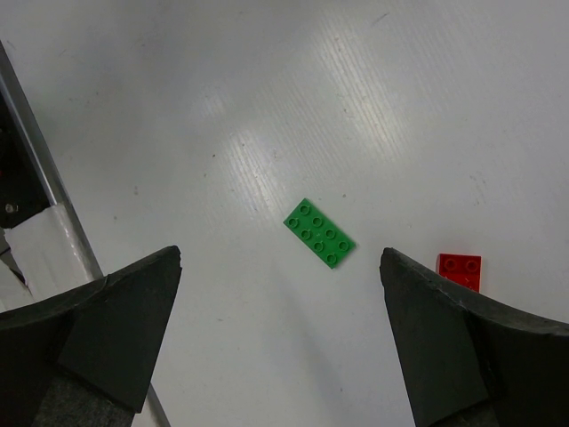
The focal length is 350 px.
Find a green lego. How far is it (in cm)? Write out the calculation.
Position in the image: (326, 240)
Opposite edges: (293, 210), (344, 257)
Apparent span = √((344 − 293)² + (257 − 210)²) = 69 px
Real span ≈ 6.4 cm
Depth = focal length × real span ÷ apparent span = 350 × 6.4 ÷ 69 = 32.5 cm
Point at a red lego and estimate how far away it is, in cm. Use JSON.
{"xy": [460, 269], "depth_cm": 28.5}
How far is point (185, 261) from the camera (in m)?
0.365
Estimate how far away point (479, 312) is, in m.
0.079
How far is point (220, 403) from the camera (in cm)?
36.2
